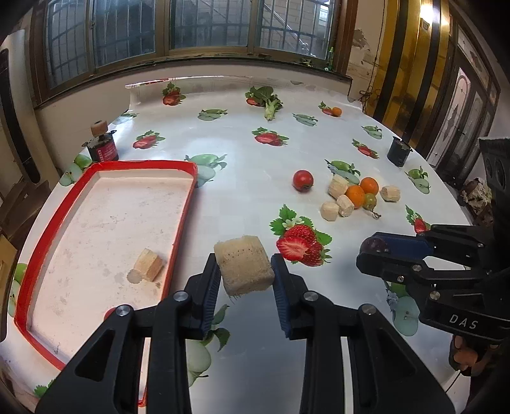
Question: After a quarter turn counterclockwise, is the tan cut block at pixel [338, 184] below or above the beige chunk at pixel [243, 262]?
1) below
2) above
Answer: 2

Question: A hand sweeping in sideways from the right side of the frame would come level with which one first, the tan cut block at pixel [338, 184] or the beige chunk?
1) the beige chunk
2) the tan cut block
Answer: 2

